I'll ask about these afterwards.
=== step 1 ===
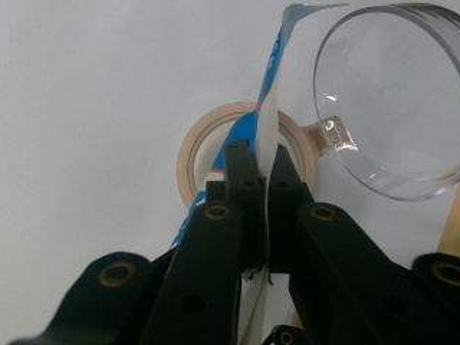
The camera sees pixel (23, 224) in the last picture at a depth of 26.3 cm.
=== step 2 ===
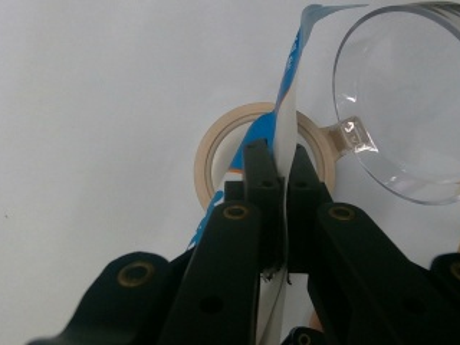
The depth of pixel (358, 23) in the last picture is 11.7 cm.
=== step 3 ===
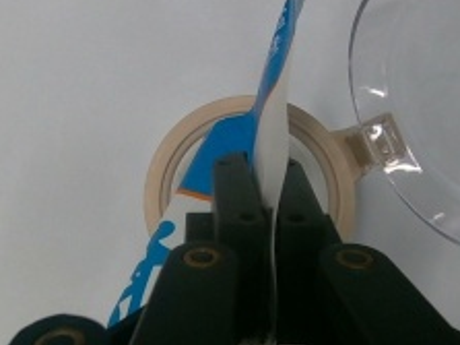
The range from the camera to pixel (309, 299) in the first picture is 7.5 cm.
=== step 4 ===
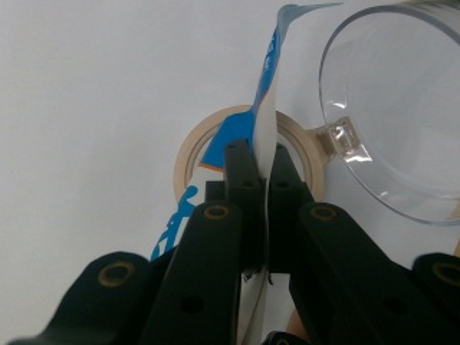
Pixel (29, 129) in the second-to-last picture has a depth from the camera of 26.2 cm.
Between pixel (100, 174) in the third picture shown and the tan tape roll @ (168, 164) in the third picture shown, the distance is 10.6 cm.
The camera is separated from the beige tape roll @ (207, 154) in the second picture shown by 17.5 cm.
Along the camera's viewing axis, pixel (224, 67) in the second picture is 27.1 cm out.
